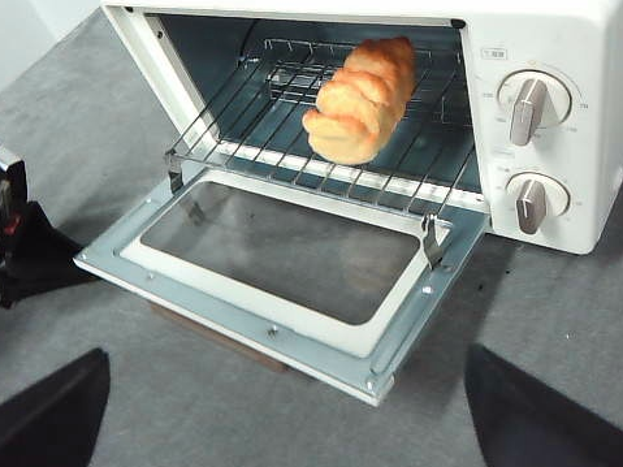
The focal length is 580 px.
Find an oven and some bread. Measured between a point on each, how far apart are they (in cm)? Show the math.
Oven: at (320, 262), depth ~ 48.2 cm
Bread: at (360, 106), depth ~ 40.0 cm
Offset in the image plane ~ 11.4 cm
Depth offset = 48.2 - 40.0 = 8.2 cm
Distance = sqrt(offset in the image plane**2 + depth offset**2) = sqrt(11.4**2 + 8.2**2) = 14.0 cm
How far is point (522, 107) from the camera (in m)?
0.292
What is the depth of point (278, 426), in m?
0.402
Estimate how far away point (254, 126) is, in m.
0.578
